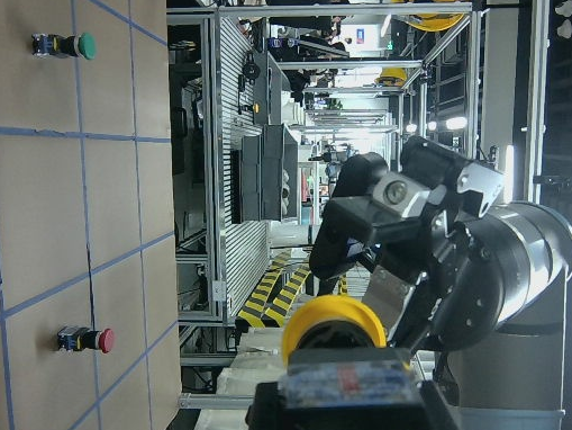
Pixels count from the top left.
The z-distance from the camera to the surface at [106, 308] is ninety-nine centimetres.
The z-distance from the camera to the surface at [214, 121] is one hundred eighty-three centimetres.
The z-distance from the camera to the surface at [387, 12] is one hundred eighty centimetres.
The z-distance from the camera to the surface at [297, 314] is nineteen centimetres.
